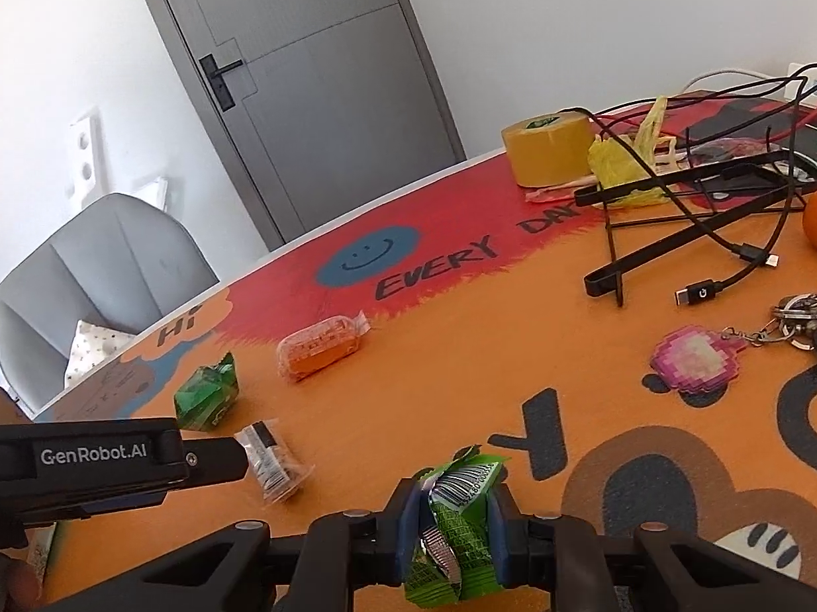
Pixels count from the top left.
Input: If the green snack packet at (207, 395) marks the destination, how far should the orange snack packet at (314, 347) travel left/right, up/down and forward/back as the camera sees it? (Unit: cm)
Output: left by 6.2 cm / down by 2.9 cm / back by 2.4 cm
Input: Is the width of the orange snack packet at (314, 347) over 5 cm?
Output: nope
